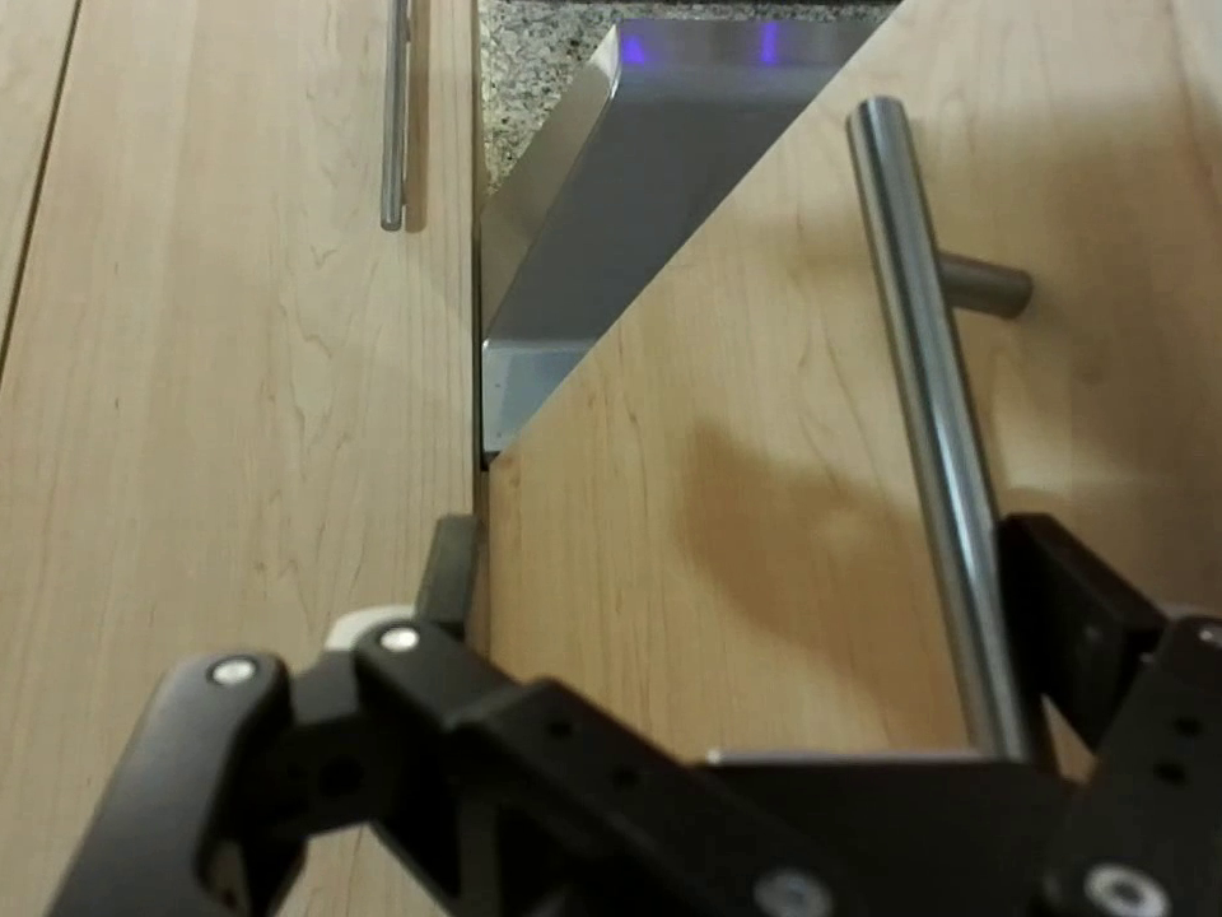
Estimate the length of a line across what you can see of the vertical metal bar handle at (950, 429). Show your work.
Actual span ≈ 1.1 cm
Endpoints: (910, 438), (976, 424)
Span in pixels = √((976 − 910)² + (438 − 424)²) = 67 px
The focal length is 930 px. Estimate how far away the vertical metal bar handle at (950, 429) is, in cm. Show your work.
Depth = focal length × actual span / span in pixels = 930 × 1.1 / 67 = 15.3 cm
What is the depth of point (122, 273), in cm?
53.2
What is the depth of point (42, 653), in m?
0.45
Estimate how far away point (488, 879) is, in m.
0.10
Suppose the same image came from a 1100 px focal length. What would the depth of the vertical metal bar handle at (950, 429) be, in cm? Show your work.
Depth = focal length × actual span / span in pixels = 1100 × 1.1 / 67 = 18.1 cm
